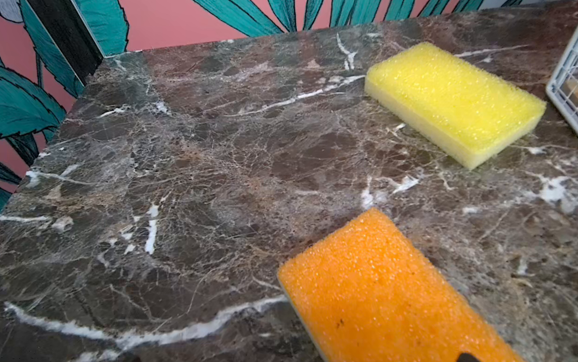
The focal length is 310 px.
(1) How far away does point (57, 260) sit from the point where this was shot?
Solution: Point (57, 260) lies at roughly 0.21 metres from the camera.
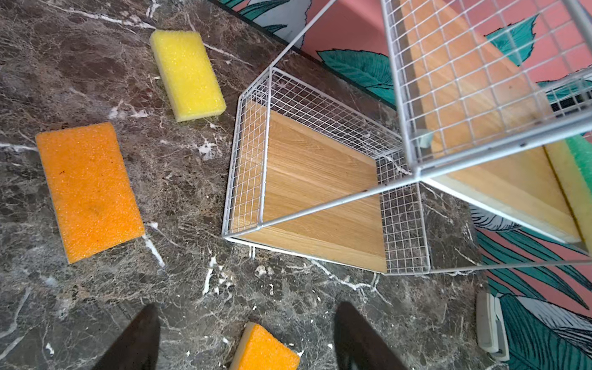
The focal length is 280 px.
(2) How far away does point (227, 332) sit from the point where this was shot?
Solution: Point (227, 332) lies at roughly 0.32 metres from the camera.
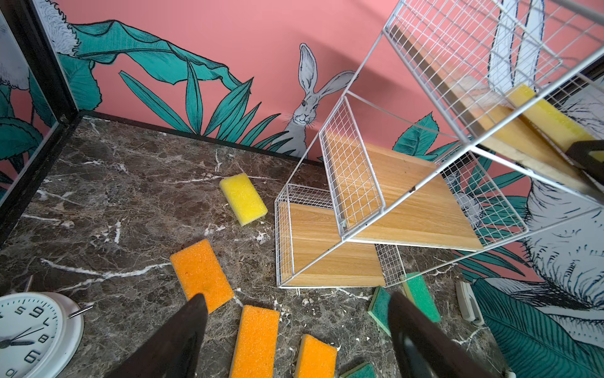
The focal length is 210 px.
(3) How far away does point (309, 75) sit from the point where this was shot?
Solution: Point (309, 75) lies at roughly 0.51 metres from the camera.
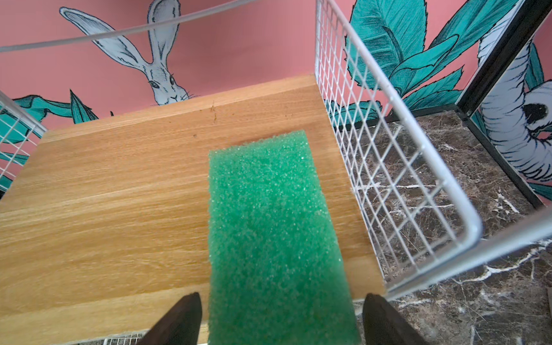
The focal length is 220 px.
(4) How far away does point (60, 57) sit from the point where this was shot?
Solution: Point (60, 57) lies at roughly 0.37 metres from the camera.
